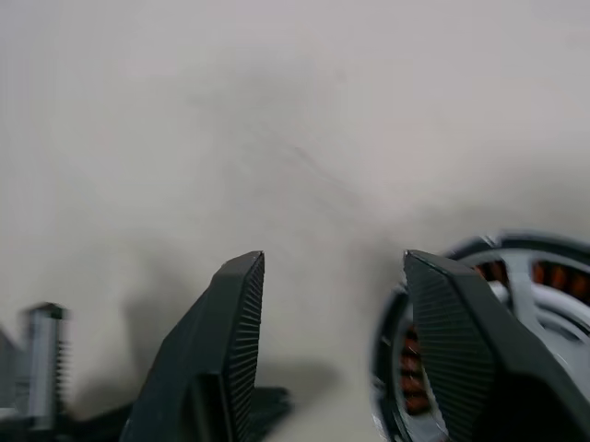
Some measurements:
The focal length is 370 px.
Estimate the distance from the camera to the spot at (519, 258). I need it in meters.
0.123 metres
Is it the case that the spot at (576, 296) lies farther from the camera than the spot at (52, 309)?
no
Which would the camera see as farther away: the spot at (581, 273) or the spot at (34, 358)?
the spot at (34, 358)
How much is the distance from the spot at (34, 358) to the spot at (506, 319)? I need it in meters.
0.177 metres
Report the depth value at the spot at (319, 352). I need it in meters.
0.156 metres
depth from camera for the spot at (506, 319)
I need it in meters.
0.066 metres
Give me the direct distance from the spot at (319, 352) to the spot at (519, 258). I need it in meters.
0.085 metres
